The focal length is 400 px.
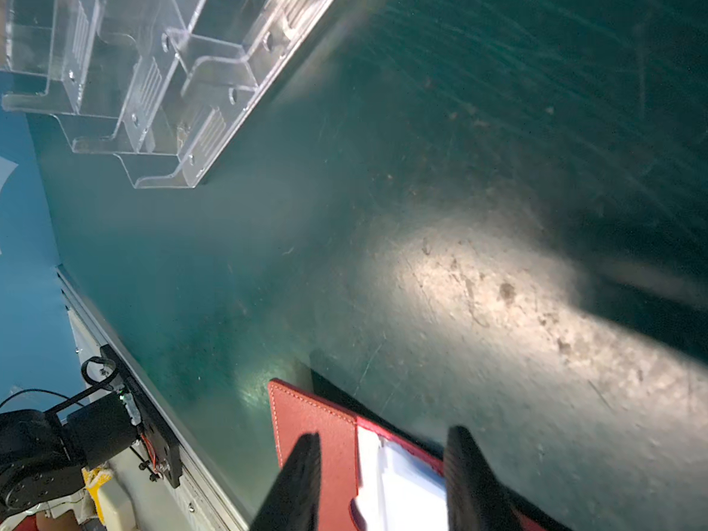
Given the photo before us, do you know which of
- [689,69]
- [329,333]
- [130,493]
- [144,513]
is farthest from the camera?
[130,493]

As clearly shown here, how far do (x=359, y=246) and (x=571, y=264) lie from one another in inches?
3.11

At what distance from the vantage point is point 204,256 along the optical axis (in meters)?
0.264

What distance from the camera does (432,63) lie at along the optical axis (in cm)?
11.7

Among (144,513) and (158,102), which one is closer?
(158,102)

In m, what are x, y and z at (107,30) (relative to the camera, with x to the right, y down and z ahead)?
(-0.109, -0.098, 0.176)

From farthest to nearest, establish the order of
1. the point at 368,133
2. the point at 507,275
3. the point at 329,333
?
1. the point at 329,333
2. the point at 368,133
3. the point at 507,275

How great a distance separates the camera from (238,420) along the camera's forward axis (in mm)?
299

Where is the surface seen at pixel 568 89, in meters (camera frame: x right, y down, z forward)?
(0.053, -0.040, 0.095)

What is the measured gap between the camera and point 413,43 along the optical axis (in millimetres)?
119

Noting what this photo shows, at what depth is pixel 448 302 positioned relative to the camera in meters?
0.139

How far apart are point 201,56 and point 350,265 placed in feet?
0.355

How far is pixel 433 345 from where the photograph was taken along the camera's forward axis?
0.149 m

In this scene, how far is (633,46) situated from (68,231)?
62.7 centimetres

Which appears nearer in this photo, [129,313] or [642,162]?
[642,162]

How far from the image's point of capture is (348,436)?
0.193m

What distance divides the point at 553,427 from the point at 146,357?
1.359 feet

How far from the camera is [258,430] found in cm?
28.1

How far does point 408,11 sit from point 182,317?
0.278m

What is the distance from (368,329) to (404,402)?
0.102ft

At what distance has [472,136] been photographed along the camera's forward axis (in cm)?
11.5

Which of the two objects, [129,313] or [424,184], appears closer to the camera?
[424,184]

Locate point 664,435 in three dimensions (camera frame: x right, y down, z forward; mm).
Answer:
(80, 40, 104)
